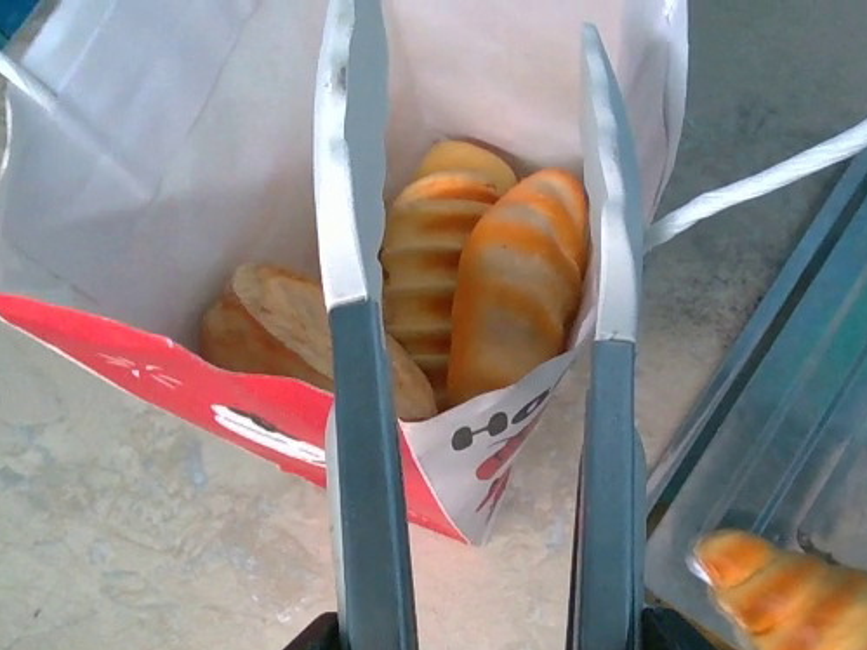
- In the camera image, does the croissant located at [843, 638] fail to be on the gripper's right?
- no
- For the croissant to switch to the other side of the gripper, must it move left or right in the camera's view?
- left
